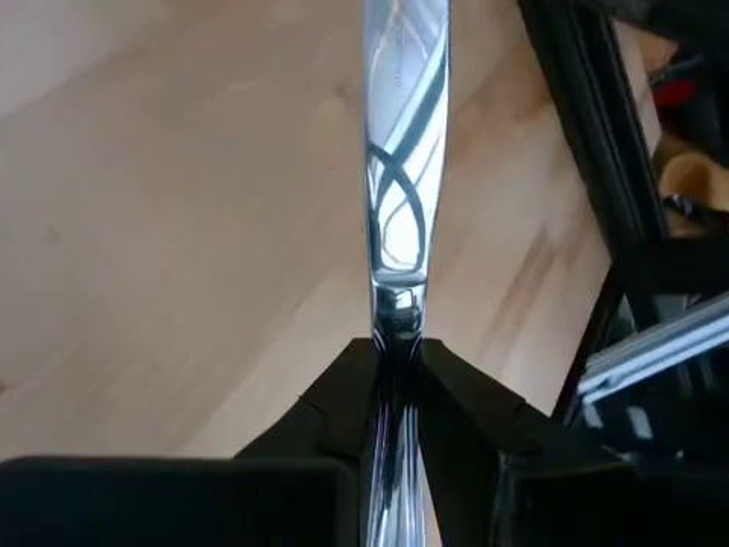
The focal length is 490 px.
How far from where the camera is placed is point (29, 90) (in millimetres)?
117

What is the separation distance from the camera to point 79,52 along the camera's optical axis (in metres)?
0.12

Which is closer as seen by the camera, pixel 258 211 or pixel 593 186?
pixel 258 211

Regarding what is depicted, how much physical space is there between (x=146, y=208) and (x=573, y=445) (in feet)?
0.40

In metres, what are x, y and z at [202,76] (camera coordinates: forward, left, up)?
(0.150, 0.050, 0.061)

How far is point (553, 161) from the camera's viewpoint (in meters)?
0.32

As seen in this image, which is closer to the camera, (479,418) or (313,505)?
(313,505)

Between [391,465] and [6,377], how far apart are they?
0.304ft

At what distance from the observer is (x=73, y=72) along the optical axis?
12.4cm

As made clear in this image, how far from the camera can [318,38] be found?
7.23 inches

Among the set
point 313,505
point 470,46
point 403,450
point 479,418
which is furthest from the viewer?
point 470,46

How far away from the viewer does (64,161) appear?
122mm

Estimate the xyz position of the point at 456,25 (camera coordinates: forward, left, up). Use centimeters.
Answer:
(24.5, -4.5, 12.2)

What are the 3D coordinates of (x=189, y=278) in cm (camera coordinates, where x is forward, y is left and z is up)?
(14.5, 5.3, -0.2)

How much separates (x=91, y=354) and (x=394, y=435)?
0.08 meters

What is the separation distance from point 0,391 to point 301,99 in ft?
0.42

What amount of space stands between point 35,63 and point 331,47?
0.10 metres

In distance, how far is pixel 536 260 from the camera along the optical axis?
0.975 ft

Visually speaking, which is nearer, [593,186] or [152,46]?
[152,46]

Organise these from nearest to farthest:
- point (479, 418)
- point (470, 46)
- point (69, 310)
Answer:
point (479, 418) → point (69, 310) → point (470, 46)

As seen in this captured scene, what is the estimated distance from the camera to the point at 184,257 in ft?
0.47

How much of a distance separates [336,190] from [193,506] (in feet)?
0.53

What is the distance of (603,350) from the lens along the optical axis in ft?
1.13
